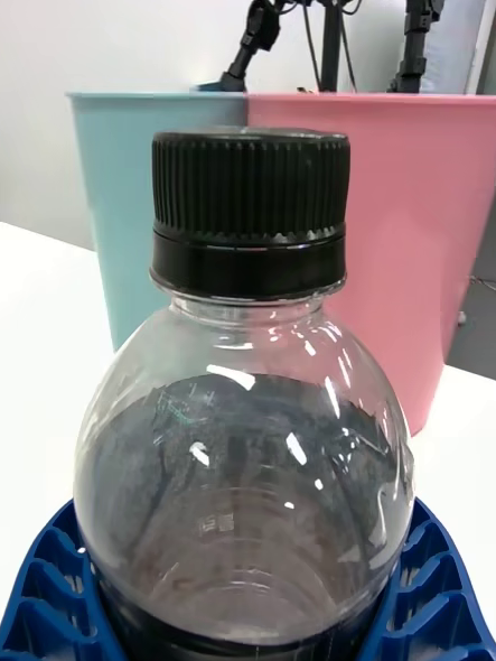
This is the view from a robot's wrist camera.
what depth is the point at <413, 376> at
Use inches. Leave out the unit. 11.3
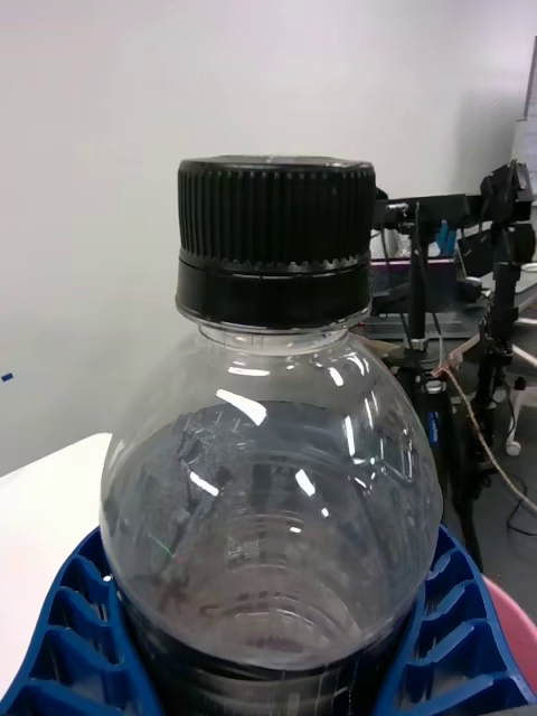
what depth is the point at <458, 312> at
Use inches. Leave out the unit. 69.4
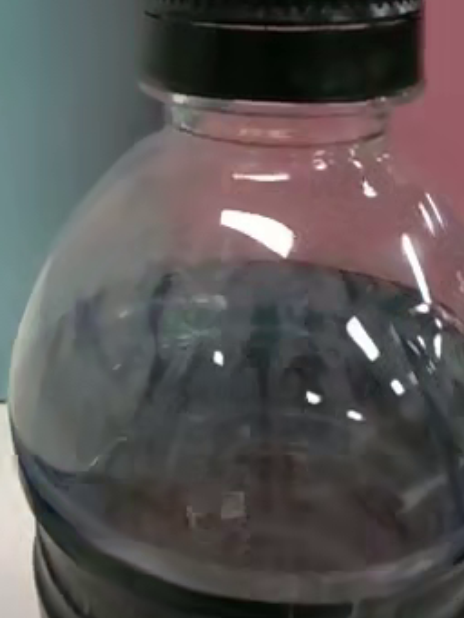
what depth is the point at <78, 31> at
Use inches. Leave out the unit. 8.3
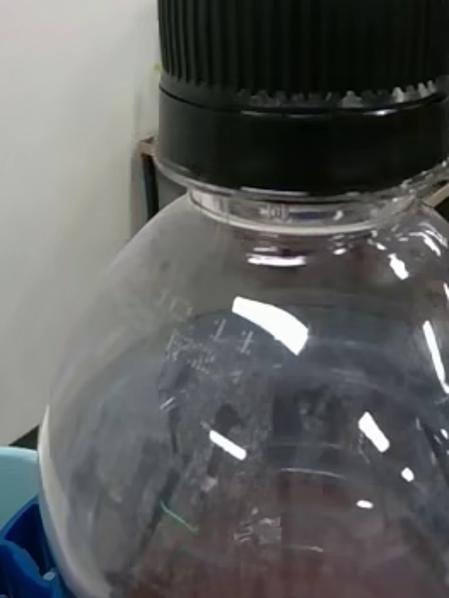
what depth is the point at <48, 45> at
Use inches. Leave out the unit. 58.7
